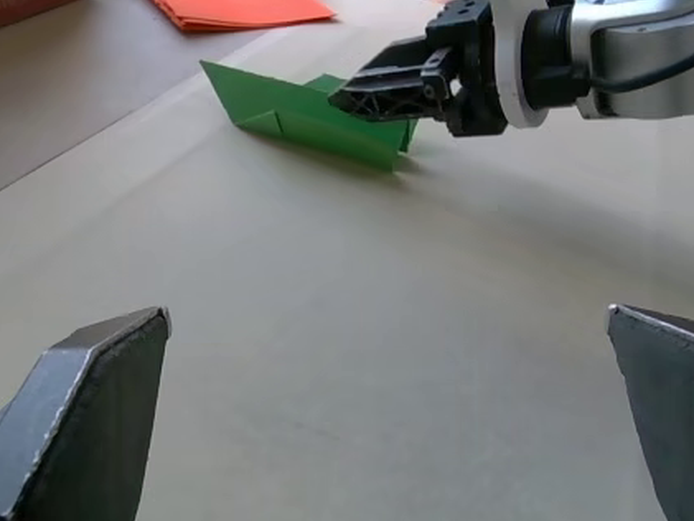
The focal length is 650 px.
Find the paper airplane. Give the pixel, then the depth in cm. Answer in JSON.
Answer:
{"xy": [309, 114], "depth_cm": 40.0}

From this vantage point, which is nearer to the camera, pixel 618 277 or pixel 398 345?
pixel 398 345

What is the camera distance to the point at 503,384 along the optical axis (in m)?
0.276

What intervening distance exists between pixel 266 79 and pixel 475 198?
0.145m

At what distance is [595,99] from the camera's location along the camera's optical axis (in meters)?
0.329

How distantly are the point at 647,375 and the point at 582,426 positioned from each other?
0.183 m

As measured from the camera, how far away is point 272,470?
0.755ft

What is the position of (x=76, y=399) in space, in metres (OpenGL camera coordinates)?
(-0.029, -0.015, -0.068)

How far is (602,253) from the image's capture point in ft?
1.175

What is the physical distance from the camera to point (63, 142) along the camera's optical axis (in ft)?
1.272

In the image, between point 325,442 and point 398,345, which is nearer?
point 325,442

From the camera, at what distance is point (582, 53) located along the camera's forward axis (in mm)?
316

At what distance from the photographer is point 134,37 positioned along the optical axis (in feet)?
1.725

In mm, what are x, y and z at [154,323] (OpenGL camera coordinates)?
(-29, -10, -97)

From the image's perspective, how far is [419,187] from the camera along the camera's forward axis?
393mm

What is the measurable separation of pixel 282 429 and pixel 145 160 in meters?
0.210

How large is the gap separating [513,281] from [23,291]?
23.3cm

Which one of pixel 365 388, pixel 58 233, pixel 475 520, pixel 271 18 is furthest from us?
pixel 271 18
